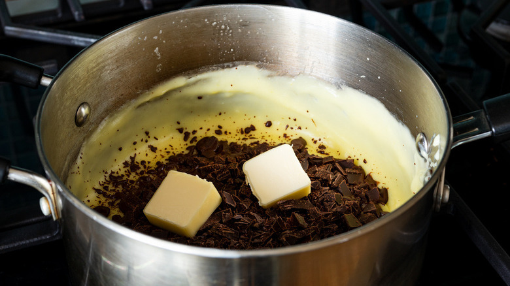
How wide does the hand have to open to take the butter cube at (182, 204) in mm?
Answer: About 33 millimetres.
